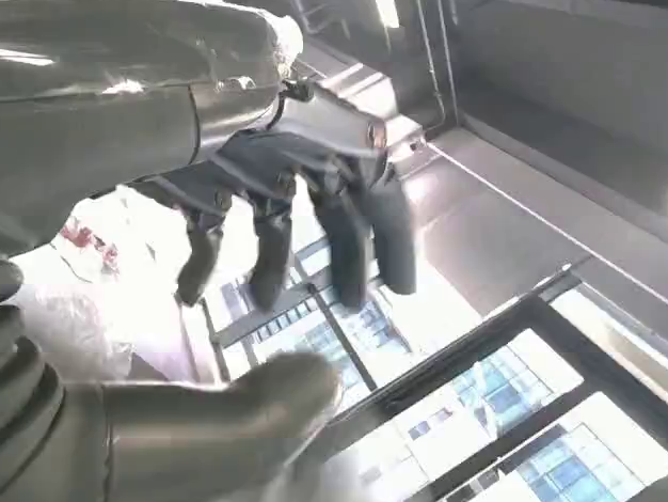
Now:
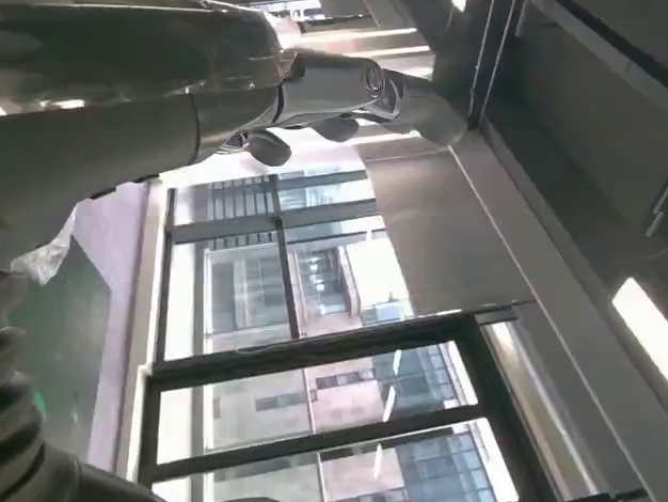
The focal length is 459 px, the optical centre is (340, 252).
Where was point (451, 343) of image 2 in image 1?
[528, 331]
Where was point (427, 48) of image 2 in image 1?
[380, 75]
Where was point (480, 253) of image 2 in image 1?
[515, 235]
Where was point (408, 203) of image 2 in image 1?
[427, 216]
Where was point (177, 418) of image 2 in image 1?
out of view
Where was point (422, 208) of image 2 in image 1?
[442, 214]
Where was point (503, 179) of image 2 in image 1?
[503, 159]
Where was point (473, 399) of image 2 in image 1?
[572, 382]
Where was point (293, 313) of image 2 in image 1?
[364, 369]
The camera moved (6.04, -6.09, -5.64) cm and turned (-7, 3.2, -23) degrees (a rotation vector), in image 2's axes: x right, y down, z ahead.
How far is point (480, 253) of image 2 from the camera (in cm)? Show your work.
Match in image 1: (515, 235)
Lens distortion: small
Corrected for the turn = (515, 235) rotated by (7, -3.2, 23) degrees = (491, 245)
Shift in x = 491 - 480 = 11 px
Pixels from centre = 491 - 340 = 151 px
Depth = (focal length * move right - pixels from centre * move ahead) / shift = (459 * 6.04 - 151 * (-5.64)) / 11 = (2772.36 - (-851.64)) / 11 = 3624 / 11 = 329.5 cm
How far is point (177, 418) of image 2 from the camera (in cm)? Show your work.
Match in image 1: out of view, so can't triangulate
Depth: about 278.2 cm
